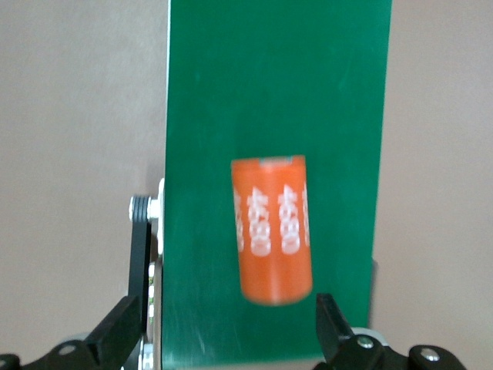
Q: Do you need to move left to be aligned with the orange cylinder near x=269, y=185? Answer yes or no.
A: No
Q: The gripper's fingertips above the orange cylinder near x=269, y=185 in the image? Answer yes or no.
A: No
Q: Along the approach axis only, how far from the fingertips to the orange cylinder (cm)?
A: 1.4 centimeters
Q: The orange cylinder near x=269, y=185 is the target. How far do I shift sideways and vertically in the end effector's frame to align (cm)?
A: 2.2 centimeters to the right; 6.3 centimeters up
